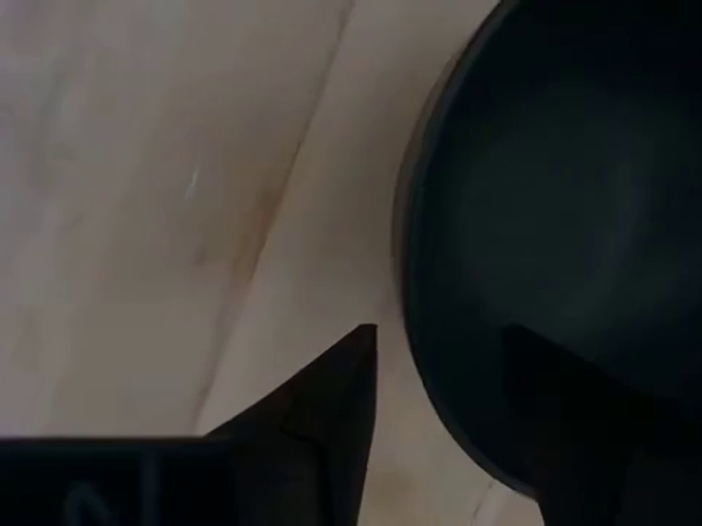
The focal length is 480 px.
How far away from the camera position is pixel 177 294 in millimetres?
170

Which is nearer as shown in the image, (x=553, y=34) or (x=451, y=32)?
(x=553, y=34)

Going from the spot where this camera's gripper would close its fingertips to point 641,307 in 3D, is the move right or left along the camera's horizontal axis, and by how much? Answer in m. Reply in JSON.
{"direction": "right", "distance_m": 0.092}

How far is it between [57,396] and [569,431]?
6.57 inches

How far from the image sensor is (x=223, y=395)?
183 millimetres

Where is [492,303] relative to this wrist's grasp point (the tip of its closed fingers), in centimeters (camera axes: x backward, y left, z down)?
(-6.4, -3.1, -0.5)

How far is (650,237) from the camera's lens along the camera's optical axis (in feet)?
0.567

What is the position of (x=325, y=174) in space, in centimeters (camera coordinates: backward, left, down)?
(-17.2, 0.9, -3.2)

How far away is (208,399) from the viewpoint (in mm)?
182

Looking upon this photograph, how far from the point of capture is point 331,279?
182 mm

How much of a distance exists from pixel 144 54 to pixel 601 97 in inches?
5.94

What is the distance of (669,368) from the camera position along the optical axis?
165 mm

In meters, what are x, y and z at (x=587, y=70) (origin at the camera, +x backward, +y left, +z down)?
(-0.151, -0.079, -0.065)

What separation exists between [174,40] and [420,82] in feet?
0.269

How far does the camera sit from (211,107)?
158 mm

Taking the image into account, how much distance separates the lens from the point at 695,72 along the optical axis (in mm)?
147

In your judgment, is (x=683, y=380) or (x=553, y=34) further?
(x=683, y=380)

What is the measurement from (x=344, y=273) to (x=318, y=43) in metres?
0.081

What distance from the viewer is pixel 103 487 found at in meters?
0.037

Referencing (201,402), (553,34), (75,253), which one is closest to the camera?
(553,34)

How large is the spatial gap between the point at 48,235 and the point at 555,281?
0.574 ft

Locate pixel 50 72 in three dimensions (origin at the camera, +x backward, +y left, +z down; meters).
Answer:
(-0.146, 0.087, -0.055)

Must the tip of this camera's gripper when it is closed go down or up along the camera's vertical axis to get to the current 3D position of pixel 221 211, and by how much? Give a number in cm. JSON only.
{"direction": "up", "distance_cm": 3.8}

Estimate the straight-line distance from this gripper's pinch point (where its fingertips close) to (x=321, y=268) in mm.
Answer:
81

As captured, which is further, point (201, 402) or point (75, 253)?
point (201, 402)

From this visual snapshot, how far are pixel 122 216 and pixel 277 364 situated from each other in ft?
0.245

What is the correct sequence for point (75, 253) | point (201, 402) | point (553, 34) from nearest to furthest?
point (553, 34) < point (75, 253) < point (201, 402)
